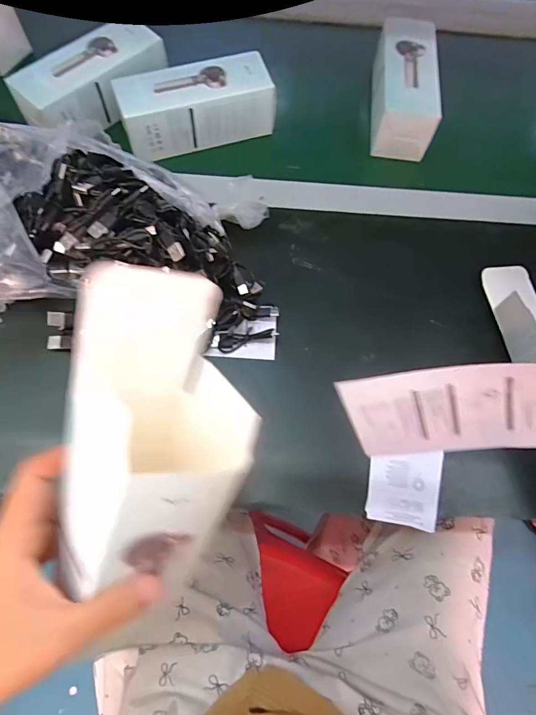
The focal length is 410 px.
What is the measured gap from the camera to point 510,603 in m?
1.09

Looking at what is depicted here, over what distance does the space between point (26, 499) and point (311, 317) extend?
0.899ft

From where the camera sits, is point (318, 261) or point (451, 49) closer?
point (318, 261)

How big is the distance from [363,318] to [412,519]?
0.18 m

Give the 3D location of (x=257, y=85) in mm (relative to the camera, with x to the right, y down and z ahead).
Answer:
(-11, -292, 444)

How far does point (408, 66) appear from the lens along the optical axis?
0.46 m

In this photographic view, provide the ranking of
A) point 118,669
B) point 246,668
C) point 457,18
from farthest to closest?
point 457,18 → point 118,669 → point 246,668

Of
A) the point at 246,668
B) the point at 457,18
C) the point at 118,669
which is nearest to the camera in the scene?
the point at 246,668

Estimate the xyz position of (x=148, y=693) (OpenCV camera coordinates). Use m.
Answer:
(-0.114, 0.321, 0.396)

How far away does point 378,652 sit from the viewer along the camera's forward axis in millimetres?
439

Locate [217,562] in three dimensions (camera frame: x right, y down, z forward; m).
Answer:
(-0.061, 0.247, 0.501)

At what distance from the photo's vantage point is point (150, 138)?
444 mm

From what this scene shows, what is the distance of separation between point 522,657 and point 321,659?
0.96m

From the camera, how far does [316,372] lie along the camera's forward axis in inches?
15.02

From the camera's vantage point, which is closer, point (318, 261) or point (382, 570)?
point (318, 261)

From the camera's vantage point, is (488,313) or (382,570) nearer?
(488,313)

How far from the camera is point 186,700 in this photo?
0.39 m

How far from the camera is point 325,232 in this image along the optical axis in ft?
1.42

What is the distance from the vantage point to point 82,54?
0.45 m

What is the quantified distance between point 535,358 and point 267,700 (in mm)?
384

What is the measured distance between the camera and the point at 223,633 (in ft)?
1.43

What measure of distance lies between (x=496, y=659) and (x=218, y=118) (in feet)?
4.68

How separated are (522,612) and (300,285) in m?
1.15
